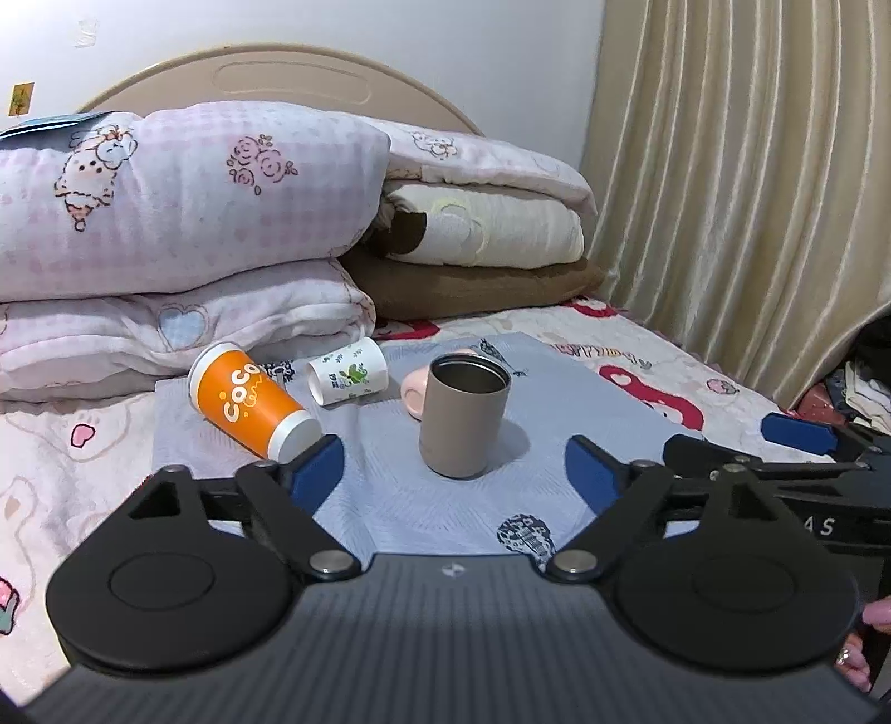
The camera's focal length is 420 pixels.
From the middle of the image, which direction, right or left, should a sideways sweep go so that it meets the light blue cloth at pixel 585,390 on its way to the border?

right

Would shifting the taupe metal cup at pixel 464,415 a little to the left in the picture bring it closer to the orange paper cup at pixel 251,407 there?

yes

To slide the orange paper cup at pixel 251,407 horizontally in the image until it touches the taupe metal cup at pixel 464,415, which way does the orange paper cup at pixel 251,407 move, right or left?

right

